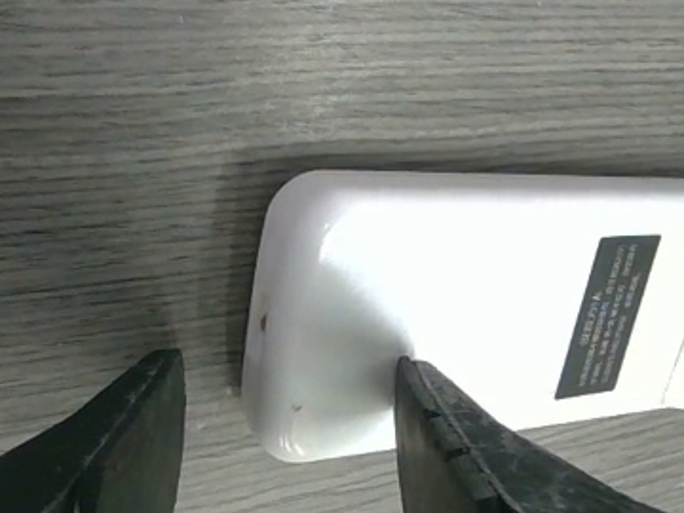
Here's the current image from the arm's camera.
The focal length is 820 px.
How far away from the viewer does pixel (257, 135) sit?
Maybe 5.5 in.
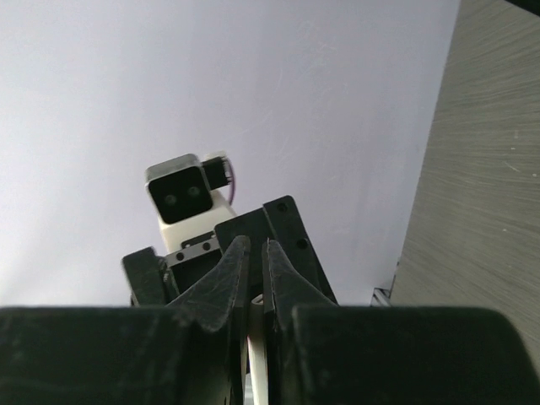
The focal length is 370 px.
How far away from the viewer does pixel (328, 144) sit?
Maybe 30.3 in.
